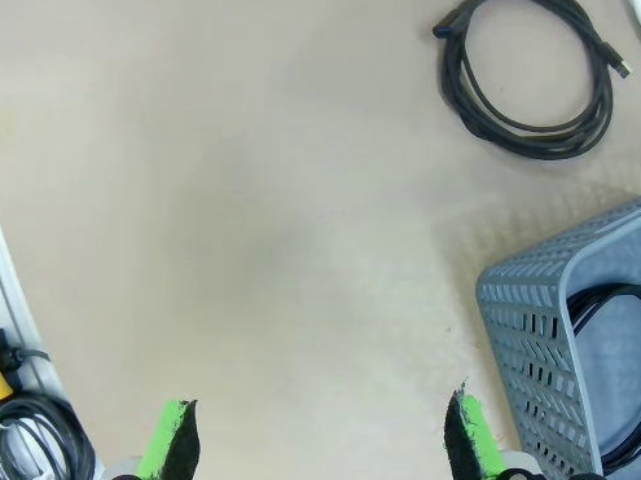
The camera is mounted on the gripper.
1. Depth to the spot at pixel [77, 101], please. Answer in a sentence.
The spot at pixel [77, 101] sits about 0.308 meters away.
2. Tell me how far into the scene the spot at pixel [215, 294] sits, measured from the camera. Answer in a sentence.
The camera is 0.311 meters from the spot at pixel [215, 294].
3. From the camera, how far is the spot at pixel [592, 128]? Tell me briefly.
Around 0.329 meters.
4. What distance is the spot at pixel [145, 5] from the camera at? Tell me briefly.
Somewhere near 0.315 meters.
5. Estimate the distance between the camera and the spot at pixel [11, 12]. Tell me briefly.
Looks like 0.305 meters.
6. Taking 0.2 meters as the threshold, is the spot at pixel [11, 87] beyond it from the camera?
yep
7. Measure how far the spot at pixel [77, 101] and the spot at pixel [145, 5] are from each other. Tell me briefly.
~0.091 meters
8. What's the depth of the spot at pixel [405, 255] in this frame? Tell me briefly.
0.323 meters.
